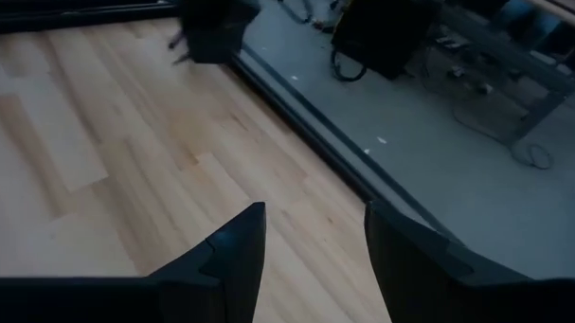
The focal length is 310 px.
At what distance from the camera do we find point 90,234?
0.30 metres

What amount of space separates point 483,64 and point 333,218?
2992mm

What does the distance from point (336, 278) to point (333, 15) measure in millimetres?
2943

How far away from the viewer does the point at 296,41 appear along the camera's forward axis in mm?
2420

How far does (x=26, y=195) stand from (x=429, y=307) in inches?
14.98

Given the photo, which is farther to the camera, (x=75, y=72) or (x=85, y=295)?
(x=75, y=72)

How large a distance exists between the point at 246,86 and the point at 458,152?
6.529 ft

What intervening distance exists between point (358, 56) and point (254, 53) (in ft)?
2.67

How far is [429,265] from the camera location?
65 mm

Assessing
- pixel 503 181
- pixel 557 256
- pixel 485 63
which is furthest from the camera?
pixel 485 63

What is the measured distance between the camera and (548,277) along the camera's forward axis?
1.57 metres

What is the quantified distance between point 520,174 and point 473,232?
0.85m

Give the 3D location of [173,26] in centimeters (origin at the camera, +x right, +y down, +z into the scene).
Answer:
(-21.4, -25.3, 57.5)

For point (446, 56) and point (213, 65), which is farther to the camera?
point (446, 56)

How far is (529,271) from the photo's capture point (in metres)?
1.56

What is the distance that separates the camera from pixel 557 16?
1797 millimetres

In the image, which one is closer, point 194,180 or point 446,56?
point 194,180

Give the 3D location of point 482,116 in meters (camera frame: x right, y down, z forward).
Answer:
(1.605, -0.366, 2.509)

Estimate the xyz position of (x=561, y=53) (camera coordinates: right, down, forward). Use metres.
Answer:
(2.053, -0.810, 2.281)

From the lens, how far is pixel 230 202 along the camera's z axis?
36.8 cm

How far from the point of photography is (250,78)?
1.680 feet

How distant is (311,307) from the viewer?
0.32 meters

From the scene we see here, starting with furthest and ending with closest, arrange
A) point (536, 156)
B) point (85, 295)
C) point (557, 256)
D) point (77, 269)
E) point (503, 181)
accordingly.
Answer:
point (536, 156) → point (503, 181) → point (557, 256) → point (77, 269) → point (85, 295)
